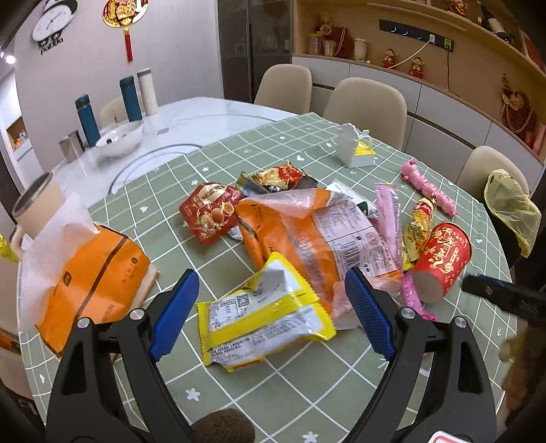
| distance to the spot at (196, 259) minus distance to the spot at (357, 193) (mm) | -85 |
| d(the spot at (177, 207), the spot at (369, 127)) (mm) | 927 |
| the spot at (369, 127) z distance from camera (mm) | 858 |
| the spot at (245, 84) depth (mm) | 1502 |
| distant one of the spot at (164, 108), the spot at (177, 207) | spot at (164, 108) |
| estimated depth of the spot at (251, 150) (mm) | 419 |
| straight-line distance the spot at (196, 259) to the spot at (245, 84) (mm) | 1729 |
